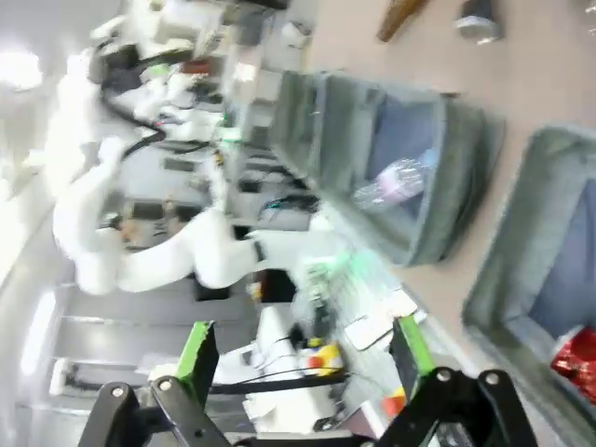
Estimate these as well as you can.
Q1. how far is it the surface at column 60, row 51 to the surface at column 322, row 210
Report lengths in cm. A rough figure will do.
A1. 323 centimetres

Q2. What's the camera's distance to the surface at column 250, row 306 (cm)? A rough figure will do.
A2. 380 centimetres

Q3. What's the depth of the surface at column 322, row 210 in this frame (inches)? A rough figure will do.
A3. 43 inches

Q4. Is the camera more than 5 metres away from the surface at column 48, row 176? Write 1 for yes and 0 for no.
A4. 0

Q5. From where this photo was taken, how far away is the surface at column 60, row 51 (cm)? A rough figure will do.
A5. 237 centimetres

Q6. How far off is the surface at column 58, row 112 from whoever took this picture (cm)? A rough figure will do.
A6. 269 centimetres

